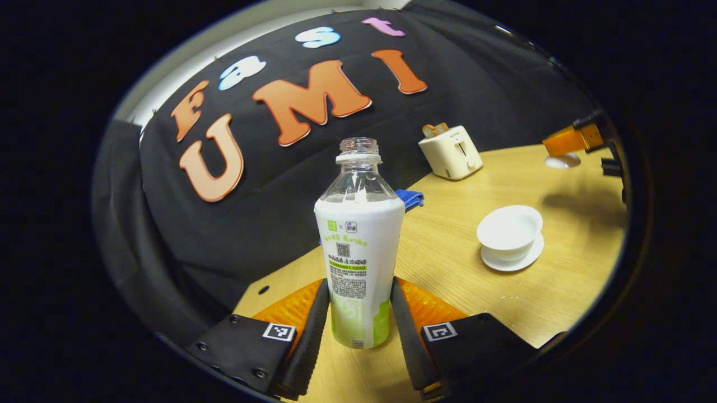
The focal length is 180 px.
How far is the bottle located at x=359, y=246 from me, looking through this camera?
A) 39 millimeters
B) 63 millimeters
C) 24 millimeters
D) 100 millimeters
Answer:
D) 100 millimeters
Give me the direct distance from the spot at x=473, y=100 to the bottle located at x=359, y=246.
A) 2677 millimeters
B) 1237 millimeters
C) 1819 millimeters
D) 841 millimeters
Answer:
D) 841 millimeters
From the camera's point of view, which is nearer: the spot at x=473, y=100 or the spot at x=357, y=154?
A) the spot at x=473, y=100
B) the spot at x=357, y=154
Answer:
B) the spot at x=357, y=154
